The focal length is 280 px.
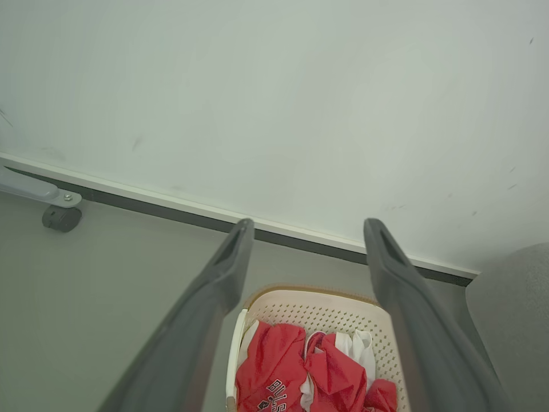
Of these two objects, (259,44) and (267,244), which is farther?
(267,244)

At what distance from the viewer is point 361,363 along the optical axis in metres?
0.479

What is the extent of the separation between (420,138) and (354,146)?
12.8 centimetres

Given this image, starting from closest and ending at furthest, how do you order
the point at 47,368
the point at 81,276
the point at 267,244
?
the point at 47,368
the point at 81,276
the point at 267,244

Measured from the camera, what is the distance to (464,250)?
69.0 centimetres

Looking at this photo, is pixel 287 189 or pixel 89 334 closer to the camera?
pixel 89 334

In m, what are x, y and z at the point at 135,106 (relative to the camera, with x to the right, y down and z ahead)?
(-0.253, -0.182, 0.541)

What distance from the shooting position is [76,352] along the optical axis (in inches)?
17.72

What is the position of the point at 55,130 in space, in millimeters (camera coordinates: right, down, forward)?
(-429, -148, 586)

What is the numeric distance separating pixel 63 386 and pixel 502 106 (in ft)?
2.823

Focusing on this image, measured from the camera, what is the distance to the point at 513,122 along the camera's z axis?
478 mm

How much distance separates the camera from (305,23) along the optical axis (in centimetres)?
43.0

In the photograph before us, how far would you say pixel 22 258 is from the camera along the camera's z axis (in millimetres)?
540

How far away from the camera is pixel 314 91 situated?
490 mm

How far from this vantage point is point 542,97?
0.445 meters

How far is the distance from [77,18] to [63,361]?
533 millimetres

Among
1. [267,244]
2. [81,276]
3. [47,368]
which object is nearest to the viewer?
[47,368]

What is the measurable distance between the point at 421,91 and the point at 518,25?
0.170 metres

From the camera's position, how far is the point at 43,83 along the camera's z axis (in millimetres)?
528

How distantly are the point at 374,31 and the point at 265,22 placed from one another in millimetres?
170

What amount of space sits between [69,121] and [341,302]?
621mm

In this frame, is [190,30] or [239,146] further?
[239,146]

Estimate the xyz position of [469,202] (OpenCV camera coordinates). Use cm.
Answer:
(45.4, -0.9, 59.6)
